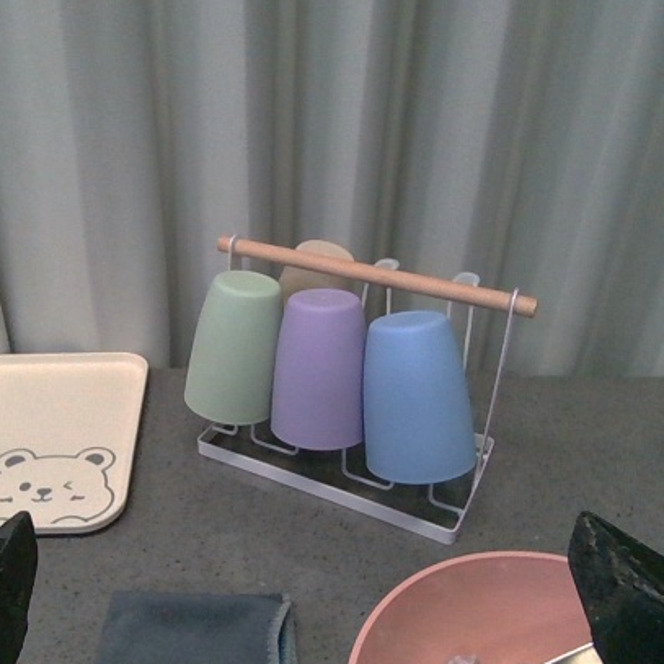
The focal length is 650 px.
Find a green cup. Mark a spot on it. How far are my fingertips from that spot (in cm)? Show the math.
Where the fingertips would meet: pixel (288, 529), depth ~ 10.0 cm
Green cup: pixel (239, 327), depth ~ 48.5 cm
Ahead = object depth - fingertip depth = 48.5 - 10.0 = 38.5 cm
Right of the fingertips ~ -0.6 cm
Down from the fingertips ~ -6.4 cm
Distance = sqrt(ahead**2 + right**2 + down**2) = sqrt(38.5**2 + (-0.6)**2 + (-6.4)**2) = 39.0 cm
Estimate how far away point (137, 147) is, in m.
0.606
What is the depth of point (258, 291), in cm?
48.4
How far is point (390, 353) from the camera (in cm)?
43.4
